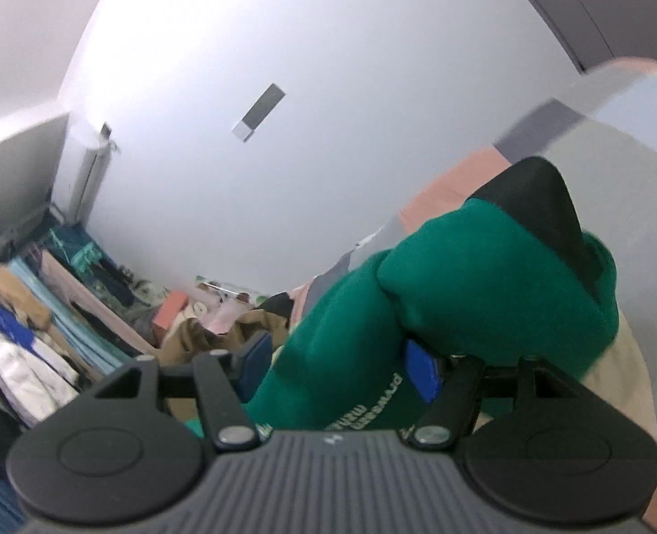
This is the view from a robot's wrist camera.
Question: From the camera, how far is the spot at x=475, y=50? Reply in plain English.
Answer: From the lens, the spot at x=475, y=50 is about 112 centimeters away.

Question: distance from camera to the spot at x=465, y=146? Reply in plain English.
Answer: Measured from the camera, the spot at x=465, y=146 is 138 centimeters away.

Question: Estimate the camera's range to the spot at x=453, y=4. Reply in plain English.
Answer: The spot at x=453, y=4 has a depth from the camera of 102 centimeters.

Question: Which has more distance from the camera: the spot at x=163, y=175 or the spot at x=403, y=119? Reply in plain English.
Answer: When the spot at x=403, y=119 and the spot at x=163, y=175 are compared by camera distance, the farther is the spot at x=163, y=175.

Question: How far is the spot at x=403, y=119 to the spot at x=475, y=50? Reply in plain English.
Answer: The distance separating the spot at x=403, y=119 and the spot at x=475, y=50 is roughly 47 centimeters.

